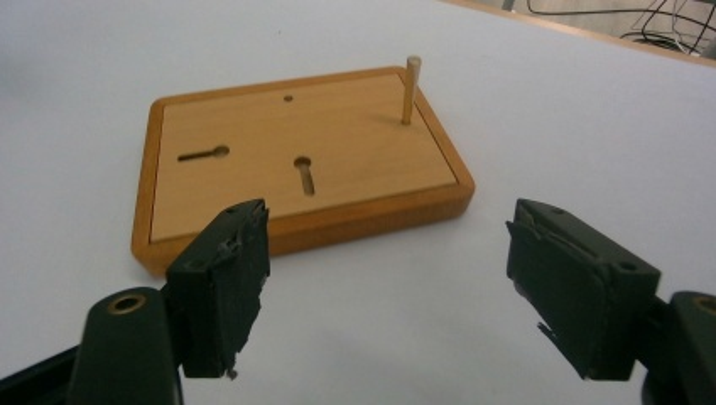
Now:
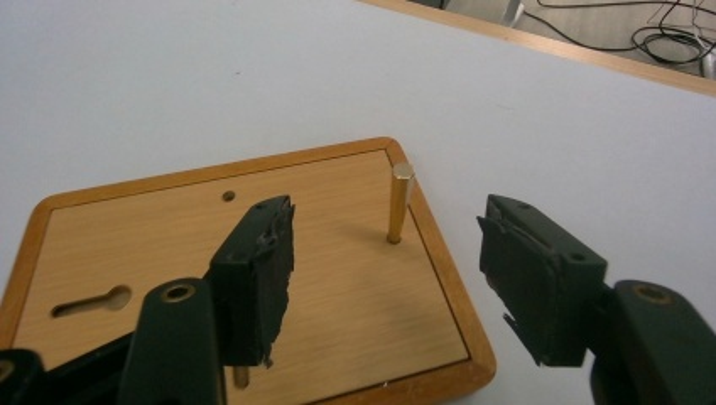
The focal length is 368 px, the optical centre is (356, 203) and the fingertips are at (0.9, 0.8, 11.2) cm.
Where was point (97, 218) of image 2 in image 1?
[197, 110]
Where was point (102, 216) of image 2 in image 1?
[200, 109]
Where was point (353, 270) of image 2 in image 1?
[378, 138]
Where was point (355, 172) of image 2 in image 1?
[376, 86]
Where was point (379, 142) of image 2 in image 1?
[392, 69]
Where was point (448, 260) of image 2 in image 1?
[443, 133]
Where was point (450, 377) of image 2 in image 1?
[445, 192]
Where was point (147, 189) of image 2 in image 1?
[230, 94]
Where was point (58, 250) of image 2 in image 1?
[173, 127]
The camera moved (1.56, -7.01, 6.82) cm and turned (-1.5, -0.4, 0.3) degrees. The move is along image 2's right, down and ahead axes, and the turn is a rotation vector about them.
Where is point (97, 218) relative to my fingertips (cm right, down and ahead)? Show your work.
In image 1: (197, 110)
Lens distortion: small
Corrected for the turn = (197, 110) rotated by (1.5, 0.4, -0.3) degrees = (198, 101)
Shift in y = 101 - 218 = -117 px
Pixels from centre = 101 - 203 = -102 px
Depth = (focal length · move down - pixels from centre · move ahead) / shift = (368 · (-7.01) - (-102) · 6.82) / (-117) = (-2579.68 - (-695.64)) / (-117) = -1884.04 / (-117) = 16.1 cm
Right of the camera ≈ -11.5 cm
Down from the camera ≈ 0.7 cm
From the fingertips = (right, down, depth) - fingertips = (-11.5, 0.7, 16.1) - (0.9, 0.8, 11.2) = (-12.4, -0.1, 4.9) cm
Is that point where the fingertips would close? no
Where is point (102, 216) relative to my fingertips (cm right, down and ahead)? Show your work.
In image 1: (200, 109)
Lens distortion: small
Corrected for the turn = (200, 109) rotated by (1.5, 0.4, -0.3) degrees = (201, 100)
Shift in y = 100 - 216 = -116 px
Pixels from centre = 100 - 203 = -103 px
Depth = (focal length · move down - pixels from centre · move ahead) / shift = (368 · (-7.01) - (-103) · 6.82) / (-116) = (-2579.68 - (-702.46)) / (-116) = -1877.22 / (-116) = 16.2 cm
Right of the camera = (x - centre x) · depth / focal length = (102 - 356) · 16.2 / 368 = -11.2 cm
Down from the camera = (y - centre y) · depth / focal length = (216 - 203) · 16.2 / 368 = 0.6 cm
From the fingertips = (right, down, depth) - fingertips = (-11.2, 0.6, 16.2) - (0.9, 0.8, 11.2) = (-12.1, -0.2, 5.0) cm
Is that point where the fingertips would close? no
